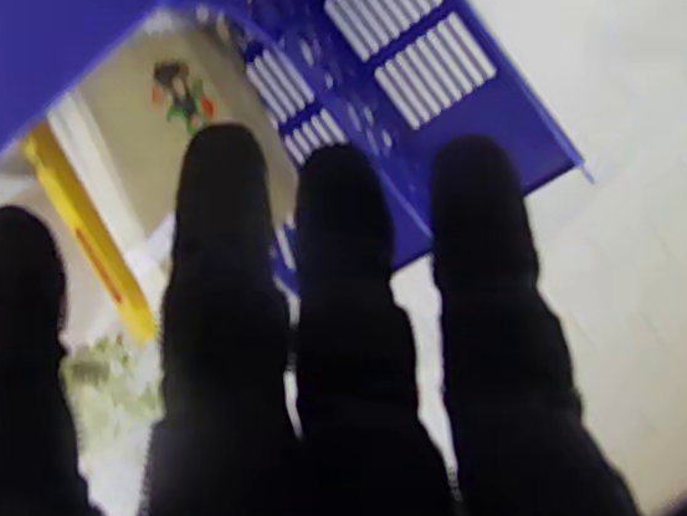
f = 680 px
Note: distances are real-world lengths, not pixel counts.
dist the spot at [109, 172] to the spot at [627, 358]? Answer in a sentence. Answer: The estimated distance from the spot at [627, 358] to the spot at [109, 172] is 54.1cm.
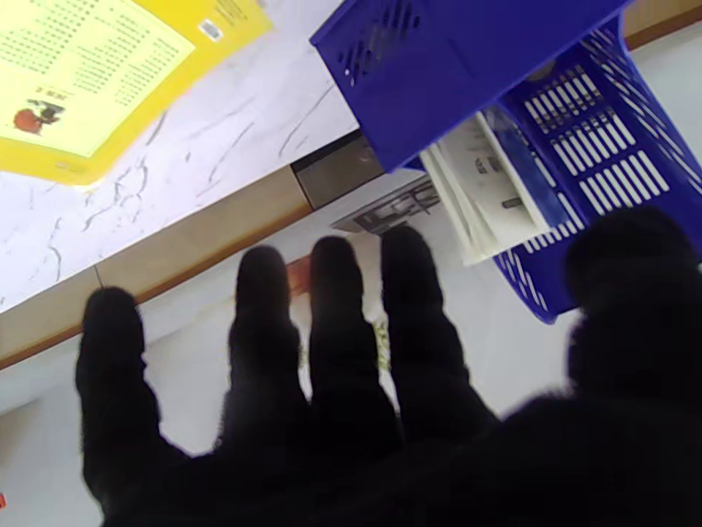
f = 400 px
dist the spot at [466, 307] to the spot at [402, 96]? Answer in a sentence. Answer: The estimated distance from the spot at [402, 96] to the spot at [466, 307] is 41.9cm.
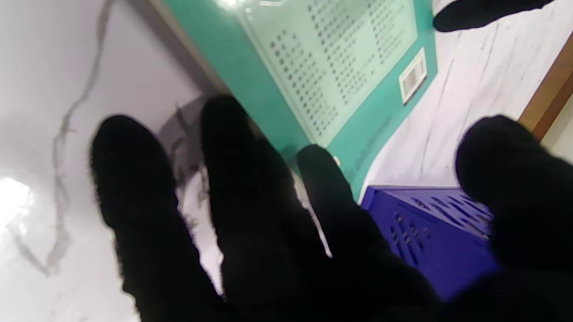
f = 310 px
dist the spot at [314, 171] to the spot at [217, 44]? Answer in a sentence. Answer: The estimated distance from the spot at [217, 44] to the spot at [314, 171] is 6.0cm.
